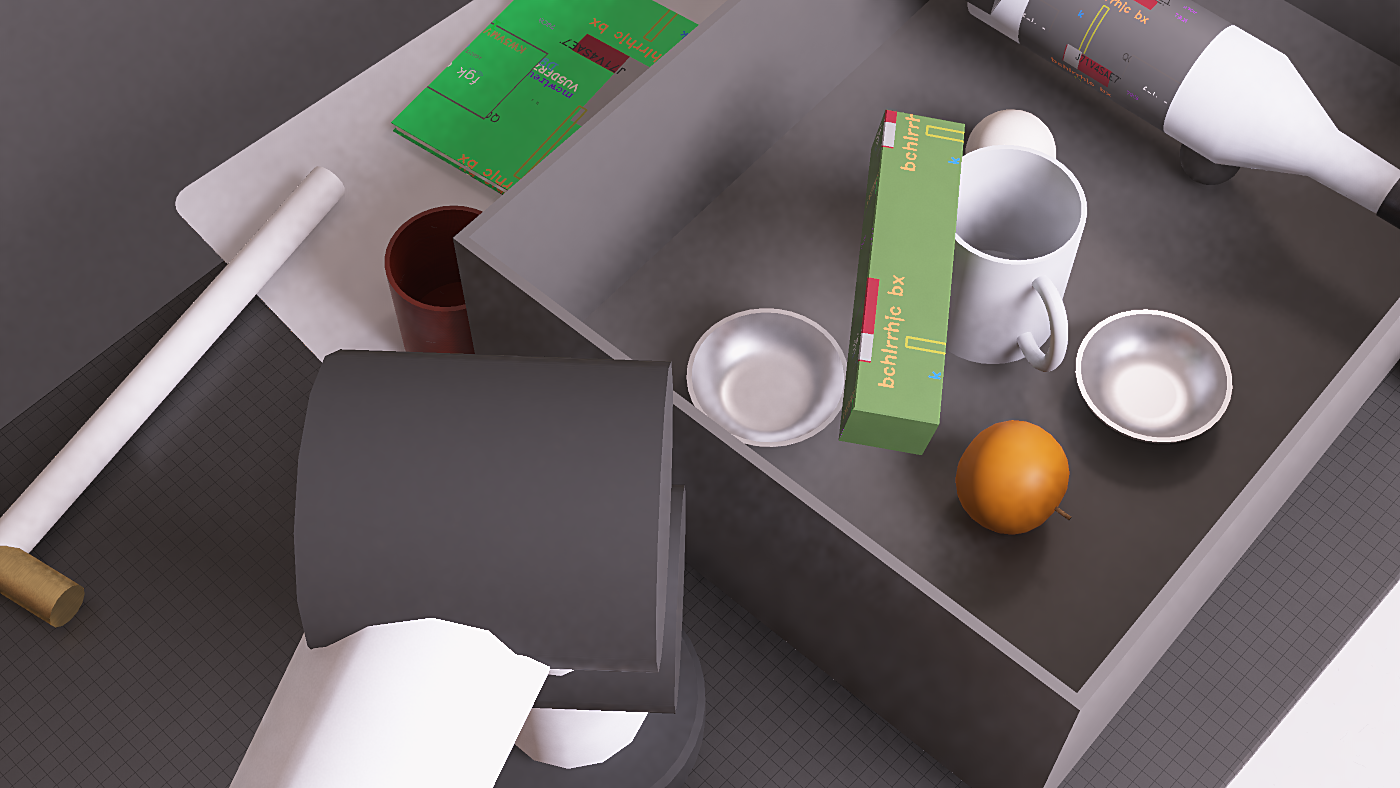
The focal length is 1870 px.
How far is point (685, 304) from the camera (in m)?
1.16
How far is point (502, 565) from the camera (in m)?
0.60
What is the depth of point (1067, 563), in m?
1.07
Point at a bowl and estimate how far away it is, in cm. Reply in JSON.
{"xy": [768, 376], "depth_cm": 112.7}
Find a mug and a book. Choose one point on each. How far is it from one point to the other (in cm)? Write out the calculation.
Mug: at (1013, 224), depth ~ 114.8 cm
Book: at (535, 82), depth ~ 124.3 cm
Difference across the image ~ 32.0 cm
Depth difference = 124.3 - 114.8 = 9.5 cm
Straight-line distance = sqrt(difference across the image**2 + depth difference**2) = sqrt(32.0**2 + 9.5**2) = 33.4 cm
